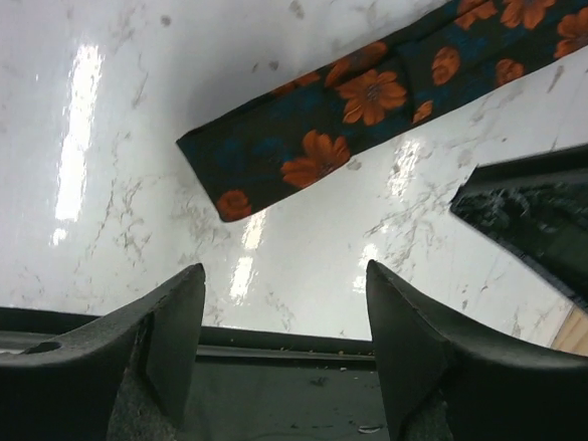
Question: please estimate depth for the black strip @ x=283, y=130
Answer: ~20.0 centimeters

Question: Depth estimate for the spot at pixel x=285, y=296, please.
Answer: ~29.7 centimeters

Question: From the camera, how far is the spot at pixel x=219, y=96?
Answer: ~23.3 centimeters

